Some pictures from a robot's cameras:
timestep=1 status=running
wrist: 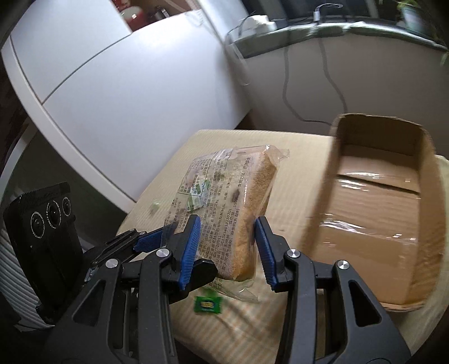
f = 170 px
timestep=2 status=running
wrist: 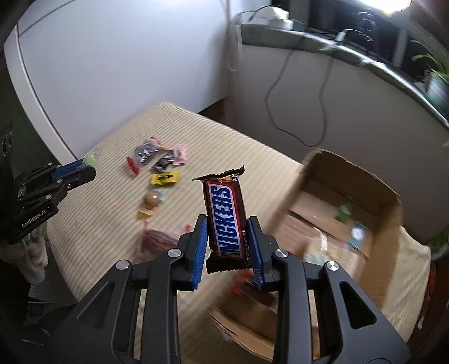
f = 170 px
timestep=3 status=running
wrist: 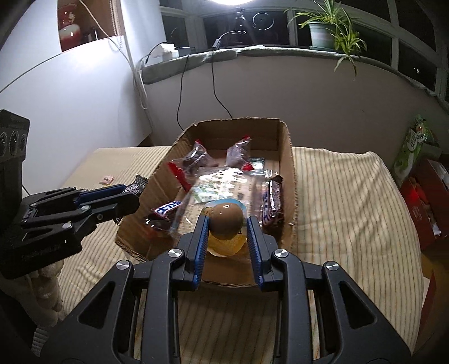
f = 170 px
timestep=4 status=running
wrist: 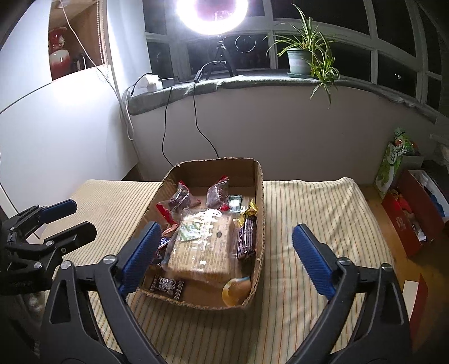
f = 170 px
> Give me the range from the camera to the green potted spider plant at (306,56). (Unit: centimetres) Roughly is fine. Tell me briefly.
Depth: 44 centimeters.
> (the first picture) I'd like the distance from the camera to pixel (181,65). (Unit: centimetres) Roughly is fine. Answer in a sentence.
That's 46 centimeters.
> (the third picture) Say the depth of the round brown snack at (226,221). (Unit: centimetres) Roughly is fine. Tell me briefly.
Roughly 12 centimeters from the viewpoint.
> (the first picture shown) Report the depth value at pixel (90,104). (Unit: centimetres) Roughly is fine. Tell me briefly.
30 centimeters, roughly.
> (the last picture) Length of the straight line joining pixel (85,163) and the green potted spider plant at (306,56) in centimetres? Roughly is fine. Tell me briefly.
Approximately 89 centimeters.
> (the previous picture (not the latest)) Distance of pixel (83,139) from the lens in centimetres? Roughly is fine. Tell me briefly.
44 centimeters from the camera.
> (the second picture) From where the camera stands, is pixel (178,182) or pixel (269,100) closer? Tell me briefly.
Pixel (178,182).
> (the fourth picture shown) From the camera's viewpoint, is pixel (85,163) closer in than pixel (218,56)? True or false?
true
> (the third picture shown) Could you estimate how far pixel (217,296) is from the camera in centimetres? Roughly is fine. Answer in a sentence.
I'd say 15 centimeters.
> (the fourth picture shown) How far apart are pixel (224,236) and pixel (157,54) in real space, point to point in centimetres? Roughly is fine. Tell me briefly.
About 127 centimeters apart.
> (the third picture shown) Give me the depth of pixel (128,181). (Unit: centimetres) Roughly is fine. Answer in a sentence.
I'd estimate 32 centimeters.
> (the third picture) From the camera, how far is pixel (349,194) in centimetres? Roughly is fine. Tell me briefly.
About 22 centimeters from the camera.
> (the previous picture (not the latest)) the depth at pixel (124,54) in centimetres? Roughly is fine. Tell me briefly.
Estimated at 50 centimeters.
